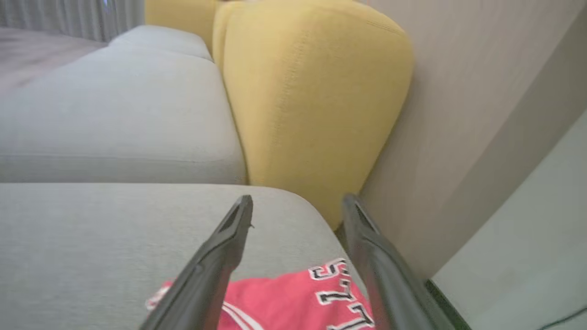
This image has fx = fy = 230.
Which is the more faraway one, the spot at column 261, row 239 or the garment at column 284, row 302? -> The spot at column 261, row 239.
Which is the more faraway one, the spot at column 332, row 215 or the yellow backrest at column 311, row 92? -> The spot at column 332, row 215.
Which is the more faraway one, the spot at column 461, row 15 or the spot at column 496, row 205? -> The spot at column 496, row 205.
Range to the spot at column 517, row 139? -> Around 38.9 centimetres.
